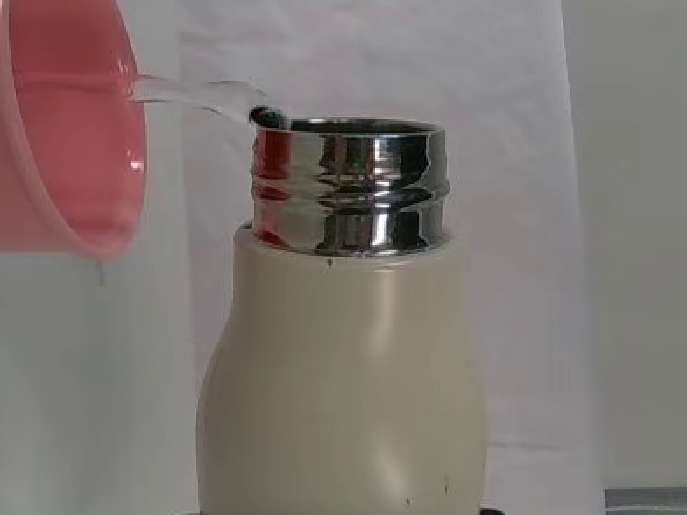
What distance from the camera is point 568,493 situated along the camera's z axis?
53.9 cm

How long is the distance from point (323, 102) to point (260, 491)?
1.623ft

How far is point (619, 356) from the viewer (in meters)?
0.80

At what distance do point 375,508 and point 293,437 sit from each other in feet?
0.07

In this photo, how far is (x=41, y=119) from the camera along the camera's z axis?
175mm

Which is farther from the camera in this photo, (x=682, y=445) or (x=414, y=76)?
(x=682, y=445)

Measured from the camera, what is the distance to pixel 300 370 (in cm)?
13.3

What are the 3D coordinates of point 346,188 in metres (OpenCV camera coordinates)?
(0.000, -0.012, 0.126)

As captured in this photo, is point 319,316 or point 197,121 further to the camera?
point 197,121

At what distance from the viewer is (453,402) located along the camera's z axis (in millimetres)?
141

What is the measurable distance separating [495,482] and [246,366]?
1.495 ft

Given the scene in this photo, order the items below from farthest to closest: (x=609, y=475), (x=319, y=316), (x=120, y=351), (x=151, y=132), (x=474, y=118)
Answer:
(x=609, y=475) > (x=474, y=118) > (x=151, y=132) > (x=120, y=351) > (x=319, y=316)

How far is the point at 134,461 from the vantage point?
0.37 m

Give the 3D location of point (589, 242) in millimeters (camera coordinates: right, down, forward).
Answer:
(288, -16, 826)

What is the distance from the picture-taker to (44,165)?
172 millimetres

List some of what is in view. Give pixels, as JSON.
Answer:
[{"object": "thin stream", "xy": [204, 95]}]

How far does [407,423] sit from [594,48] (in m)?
0.82

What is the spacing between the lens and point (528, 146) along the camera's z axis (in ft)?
1.91
